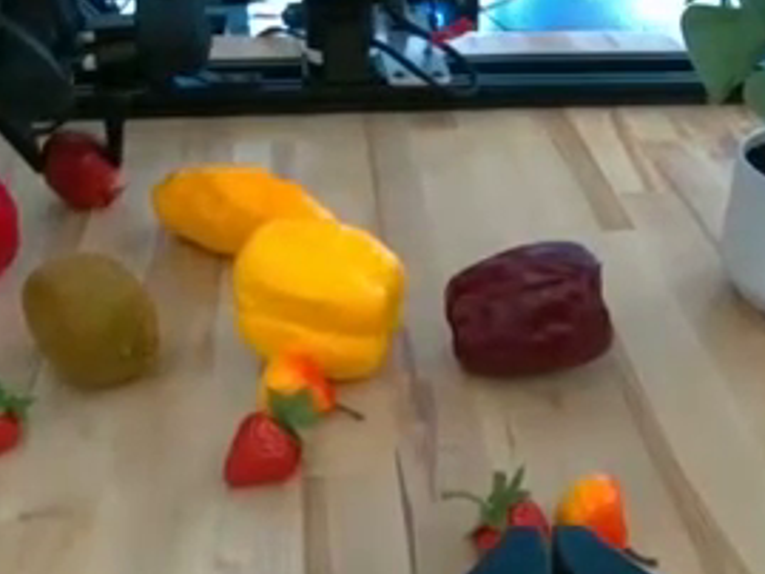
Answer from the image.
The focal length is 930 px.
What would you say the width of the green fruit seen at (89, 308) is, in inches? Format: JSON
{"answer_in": 2.2}
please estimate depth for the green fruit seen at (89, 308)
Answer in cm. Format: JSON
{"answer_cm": 43.7}
